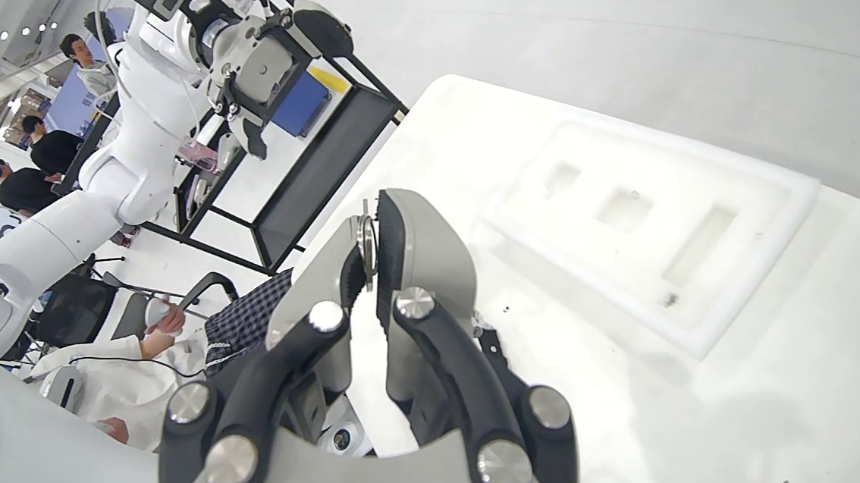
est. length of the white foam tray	29.7 centimetres
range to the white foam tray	38.2 centimetres
